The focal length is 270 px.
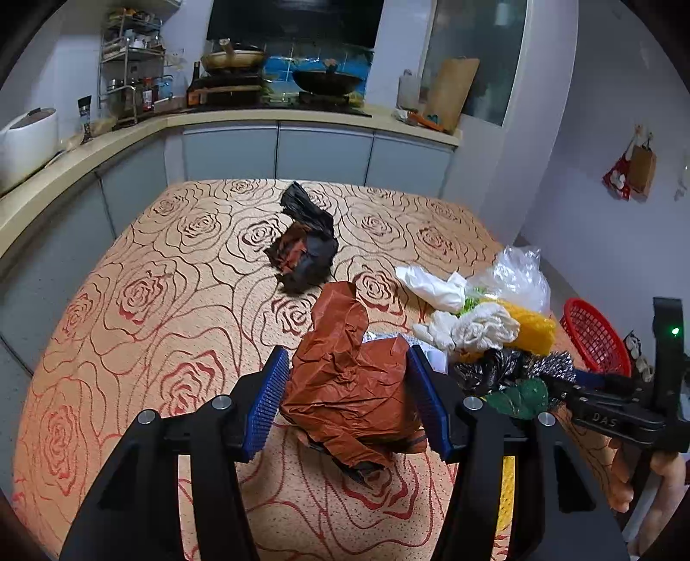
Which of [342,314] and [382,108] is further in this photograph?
[382,108]

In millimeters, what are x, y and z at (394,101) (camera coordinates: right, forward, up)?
(289, 1254, 1075)

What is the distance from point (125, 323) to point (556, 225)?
254.0 cm

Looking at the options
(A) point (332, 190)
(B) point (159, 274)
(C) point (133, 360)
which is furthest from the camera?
(A) point (332, 190)

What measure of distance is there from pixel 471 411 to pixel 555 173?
250.1 centimetres

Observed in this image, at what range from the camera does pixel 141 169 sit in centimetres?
57.1

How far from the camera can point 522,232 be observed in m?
2.056

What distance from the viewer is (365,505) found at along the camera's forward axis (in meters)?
0.127

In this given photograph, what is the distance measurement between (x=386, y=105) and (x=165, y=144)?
1.183 m

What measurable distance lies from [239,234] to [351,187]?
0.259 meters

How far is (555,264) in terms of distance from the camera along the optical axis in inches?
67.84

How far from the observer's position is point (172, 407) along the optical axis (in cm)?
15.2

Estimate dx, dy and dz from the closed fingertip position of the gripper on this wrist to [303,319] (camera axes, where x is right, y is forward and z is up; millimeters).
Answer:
(-37, 110, 5)

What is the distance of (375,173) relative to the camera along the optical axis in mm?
1004

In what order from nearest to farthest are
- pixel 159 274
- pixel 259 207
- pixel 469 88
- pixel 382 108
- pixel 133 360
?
pixel 133 360, pixel 159 274, pixel 259 207, pixel 469 88, pixel 382 108

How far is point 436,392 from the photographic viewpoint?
8.0cm

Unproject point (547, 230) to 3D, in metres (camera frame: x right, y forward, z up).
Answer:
(1.751, 1.773, 0.490)

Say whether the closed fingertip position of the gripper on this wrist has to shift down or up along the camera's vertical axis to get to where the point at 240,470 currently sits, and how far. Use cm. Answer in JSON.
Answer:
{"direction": "down", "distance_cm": 8.4}

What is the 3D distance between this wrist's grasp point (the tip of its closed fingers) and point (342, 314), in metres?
0.022

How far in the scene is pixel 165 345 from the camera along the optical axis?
7.46 inches

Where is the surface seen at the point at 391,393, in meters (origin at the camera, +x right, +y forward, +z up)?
(0.020, 0.106, -0.045)

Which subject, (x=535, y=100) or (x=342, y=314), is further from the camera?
(x=535, y=100)

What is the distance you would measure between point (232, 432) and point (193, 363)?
15.3cm

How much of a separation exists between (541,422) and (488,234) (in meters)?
0.477

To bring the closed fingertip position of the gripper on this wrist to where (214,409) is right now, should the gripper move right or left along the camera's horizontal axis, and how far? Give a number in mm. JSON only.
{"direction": "left", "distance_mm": 39}

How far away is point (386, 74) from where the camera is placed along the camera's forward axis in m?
1.126

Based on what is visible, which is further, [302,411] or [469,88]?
[469,88]
